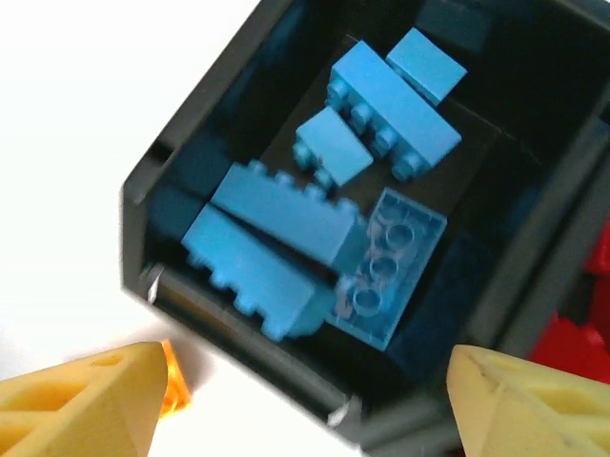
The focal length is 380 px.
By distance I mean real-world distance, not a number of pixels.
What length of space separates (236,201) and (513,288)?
104 millimetres

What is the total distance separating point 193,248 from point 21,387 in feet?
0.291

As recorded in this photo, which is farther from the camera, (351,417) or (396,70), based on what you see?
(396,70)

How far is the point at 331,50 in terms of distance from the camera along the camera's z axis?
19.0cm

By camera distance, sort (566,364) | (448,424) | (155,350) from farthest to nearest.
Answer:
1. (566,364)
2. (448,424)
3. (155,350)

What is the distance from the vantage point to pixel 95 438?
0.064 meters

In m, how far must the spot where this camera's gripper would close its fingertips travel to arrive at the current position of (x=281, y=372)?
0.053

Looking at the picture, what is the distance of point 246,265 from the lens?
0.146m

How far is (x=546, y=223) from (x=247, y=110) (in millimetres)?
109

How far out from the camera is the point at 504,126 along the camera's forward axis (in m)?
0.184

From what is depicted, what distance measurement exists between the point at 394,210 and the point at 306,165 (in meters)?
0.046

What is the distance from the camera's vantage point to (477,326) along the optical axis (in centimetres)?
11.0

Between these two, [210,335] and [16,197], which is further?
[16,197]

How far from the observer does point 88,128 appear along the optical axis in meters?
0.196

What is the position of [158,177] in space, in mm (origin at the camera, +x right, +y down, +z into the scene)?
(-44, -16, 114)

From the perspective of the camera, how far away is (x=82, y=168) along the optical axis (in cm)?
19.4

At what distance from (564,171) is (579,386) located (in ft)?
0.233

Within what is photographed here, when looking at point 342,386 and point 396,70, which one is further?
point 396,70

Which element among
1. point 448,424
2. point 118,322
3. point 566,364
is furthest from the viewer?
point 118,322

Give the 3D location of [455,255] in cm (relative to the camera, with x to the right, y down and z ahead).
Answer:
(6.4, 1.1, 15.8)

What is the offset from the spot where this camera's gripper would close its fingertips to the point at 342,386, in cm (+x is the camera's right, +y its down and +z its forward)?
(1.4, 2.6, 4.7)

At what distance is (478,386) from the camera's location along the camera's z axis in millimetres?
79

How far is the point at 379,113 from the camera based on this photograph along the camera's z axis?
0.529 feet

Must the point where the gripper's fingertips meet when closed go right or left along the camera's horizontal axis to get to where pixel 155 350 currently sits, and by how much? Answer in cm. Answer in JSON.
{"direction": "left", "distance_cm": 3.6}

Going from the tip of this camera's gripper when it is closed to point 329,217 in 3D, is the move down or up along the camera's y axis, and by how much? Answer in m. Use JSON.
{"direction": "up", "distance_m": 0.038}

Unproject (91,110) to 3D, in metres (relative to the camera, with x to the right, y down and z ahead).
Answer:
(-0.112, -0.062, 0.197)

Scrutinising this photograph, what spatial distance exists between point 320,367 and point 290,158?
0.100 meters
